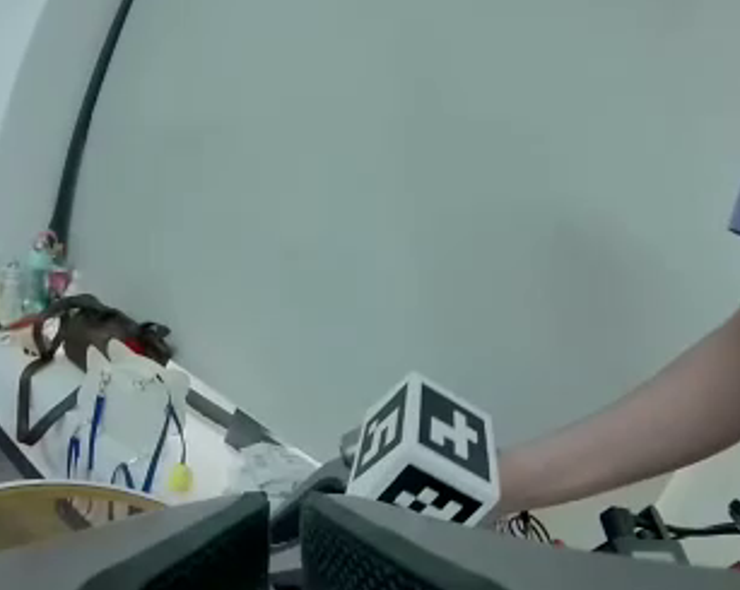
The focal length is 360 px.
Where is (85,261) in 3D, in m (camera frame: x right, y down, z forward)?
(-0.845, -0.113, 0.884)

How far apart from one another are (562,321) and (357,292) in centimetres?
36.9

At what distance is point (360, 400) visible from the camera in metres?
0.705

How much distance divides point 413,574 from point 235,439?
0.838 m

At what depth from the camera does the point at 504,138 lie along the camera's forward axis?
2.064 feet

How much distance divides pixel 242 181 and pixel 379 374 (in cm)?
50.2

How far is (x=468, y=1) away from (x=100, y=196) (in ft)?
3.446

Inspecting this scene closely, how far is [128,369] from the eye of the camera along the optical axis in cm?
60.7

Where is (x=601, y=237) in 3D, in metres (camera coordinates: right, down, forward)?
(0.400, -0.100, 0.603)

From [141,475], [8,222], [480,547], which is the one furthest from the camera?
[8,222]

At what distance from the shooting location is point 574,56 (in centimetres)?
59.3

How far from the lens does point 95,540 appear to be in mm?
59

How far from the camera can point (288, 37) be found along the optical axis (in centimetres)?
70.8

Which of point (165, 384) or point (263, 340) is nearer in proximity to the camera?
point (165, 384)

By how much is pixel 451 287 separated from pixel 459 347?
10.8 cm

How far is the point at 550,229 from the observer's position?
0.620 metres

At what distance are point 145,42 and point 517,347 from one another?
3.982ft

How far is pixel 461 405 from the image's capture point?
9.27 inches

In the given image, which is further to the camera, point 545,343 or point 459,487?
point 545,343

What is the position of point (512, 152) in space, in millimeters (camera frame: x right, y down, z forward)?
(255, -248, 628)

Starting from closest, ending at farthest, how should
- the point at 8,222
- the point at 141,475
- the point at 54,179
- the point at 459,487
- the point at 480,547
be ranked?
the point at 480,547 < the point at 459,487 < the point at 141,475 < the point at 8,222 < the point at 54,179

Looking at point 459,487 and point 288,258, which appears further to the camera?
point 288,258

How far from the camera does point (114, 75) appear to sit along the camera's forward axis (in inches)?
32.88
